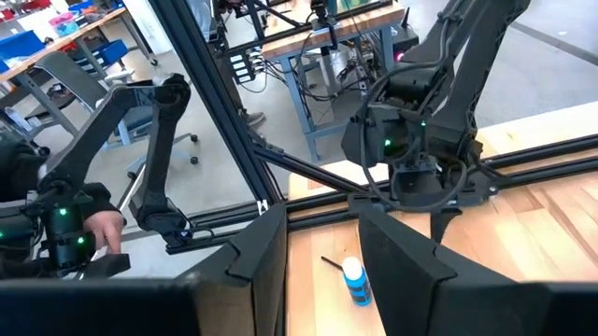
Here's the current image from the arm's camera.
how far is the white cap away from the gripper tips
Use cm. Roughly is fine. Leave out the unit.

37

